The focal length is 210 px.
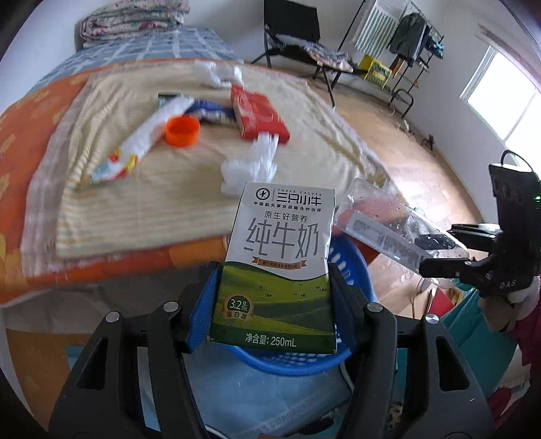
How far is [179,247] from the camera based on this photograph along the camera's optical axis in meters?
0.18

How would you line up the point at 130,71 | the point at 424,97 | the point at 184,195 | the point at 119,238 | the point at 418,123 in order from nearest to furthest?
the point at 119,238 → the point at 184,195 → the point at 130,71 → the point at 424,97 → the point at 418,123

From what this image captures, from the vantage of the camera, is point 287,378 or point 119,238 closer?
point 119,238

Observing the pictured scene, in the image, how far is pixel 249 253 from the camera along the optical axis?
0.11 m

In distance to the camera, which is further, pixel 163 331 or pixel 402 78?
pixel 402 78

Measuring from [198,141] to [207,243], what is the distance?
0.15 m

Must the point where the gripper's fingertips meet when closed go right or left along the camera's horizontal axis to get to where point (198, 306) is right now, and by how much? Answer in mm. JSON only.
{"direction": "left", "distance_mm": 30}

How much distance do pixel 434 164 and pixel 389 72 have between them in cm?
110.7

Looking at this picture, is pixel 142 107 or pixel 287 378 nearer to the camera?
pixel 142 107

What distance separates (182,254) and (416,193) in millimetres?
1389

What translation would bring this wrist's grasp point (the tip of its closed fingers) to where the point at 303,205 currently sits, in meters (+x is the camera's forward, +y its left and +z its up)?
(0.000, -0.020, 0.039)

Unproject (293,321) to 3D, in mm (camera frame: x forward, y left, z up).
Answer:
(87, -10, -50)

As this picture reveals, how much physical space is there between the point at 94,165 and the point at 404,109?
3.25 meters

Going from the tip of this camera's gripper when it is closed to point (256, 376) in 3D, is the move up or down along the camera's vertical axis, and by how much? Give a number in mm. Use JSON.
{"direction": "down", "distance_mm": 330}

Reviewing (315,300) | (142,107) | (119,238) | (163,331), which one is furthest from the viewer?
(142,107)

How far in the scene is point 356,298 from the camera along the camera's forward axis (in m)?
0.08

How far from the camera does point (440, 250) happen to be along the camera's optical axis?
176 mm

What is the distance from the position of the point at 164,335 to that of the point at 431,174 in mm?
2070

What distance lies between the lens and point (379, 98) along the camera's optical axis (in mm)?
2275

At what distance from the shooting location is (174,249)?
0.592ft

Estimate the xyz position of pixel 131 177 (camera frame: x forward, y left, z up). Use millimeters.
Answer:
(197, 160, 40)

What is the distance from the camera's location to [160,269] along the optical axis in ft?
0.55

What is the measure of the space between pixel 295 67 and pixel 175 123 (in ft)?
6.74

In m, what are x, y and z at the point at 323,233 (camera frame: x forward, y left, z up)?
(0.117, -0.030, -0.012)

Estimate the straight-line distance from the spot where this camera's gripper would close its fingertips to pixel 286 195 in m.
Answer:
0.05

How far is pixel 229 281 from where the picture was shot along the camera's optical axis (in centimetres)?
10.2

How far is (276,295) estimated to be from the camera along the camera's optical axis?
0.314ft
